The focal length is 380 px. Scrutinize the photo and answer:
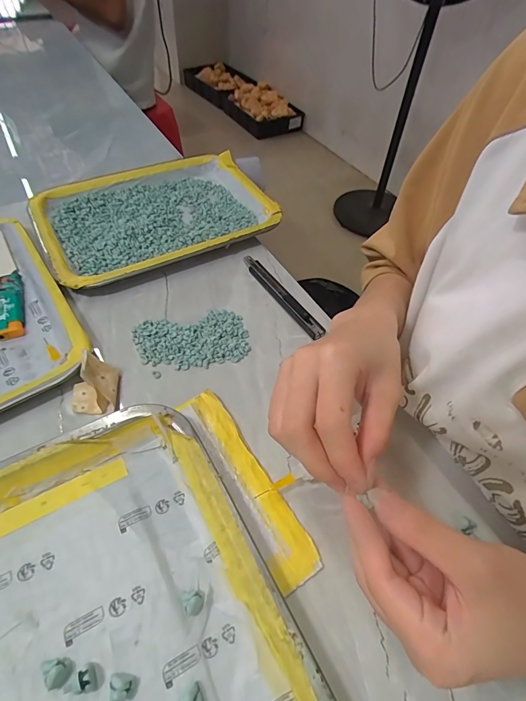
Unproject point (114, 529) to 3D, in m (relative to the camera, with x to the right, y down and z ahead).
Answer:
(-0.097, 0.118, 0.251)

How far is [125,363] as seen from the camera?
342mm

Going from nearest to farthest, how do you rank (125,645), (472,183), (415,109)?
1. (125,645)
2. (472,183)
3. (415,109)

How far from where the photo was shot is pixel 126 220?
479 mm

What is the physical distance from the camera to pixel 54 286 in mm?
380

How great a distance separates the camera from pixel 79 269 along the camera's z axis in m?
0.412

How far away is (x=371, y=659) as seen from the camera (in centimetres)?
22.0

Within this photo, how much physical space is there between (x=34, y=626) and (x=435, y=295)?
0.326 meters

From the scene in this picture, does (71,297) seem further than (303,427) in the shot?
Yes

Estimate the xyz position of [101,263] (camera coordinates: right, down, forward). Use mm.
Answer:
(-175, -95, 414)

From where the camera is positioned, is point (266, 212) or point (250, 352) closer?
point (250, 352)

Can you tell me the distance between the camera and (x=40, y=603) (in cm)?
22.6

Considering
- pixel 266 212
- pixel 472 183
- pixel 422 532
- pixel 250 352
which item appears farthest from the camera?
pixel 266 212

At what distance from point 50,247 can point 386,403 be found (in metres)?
0.380

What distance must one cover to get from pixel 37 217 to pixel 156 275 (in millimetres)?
164

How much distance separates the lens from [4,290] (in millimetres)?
383

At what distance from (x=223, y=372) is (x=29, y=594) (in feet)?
0.656

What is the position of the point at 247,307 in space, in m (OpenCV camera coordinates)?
(-0.016, -0.045, 0.391)

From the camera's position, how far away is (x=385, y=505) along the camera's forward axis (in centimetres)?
20.0

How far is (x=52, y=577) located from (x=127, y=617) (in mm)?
53

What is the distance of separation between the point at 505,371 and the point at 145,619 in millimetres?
247

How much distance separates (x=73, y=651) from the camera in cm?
21.4

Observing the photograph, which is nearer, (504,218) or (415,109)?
(504,218)
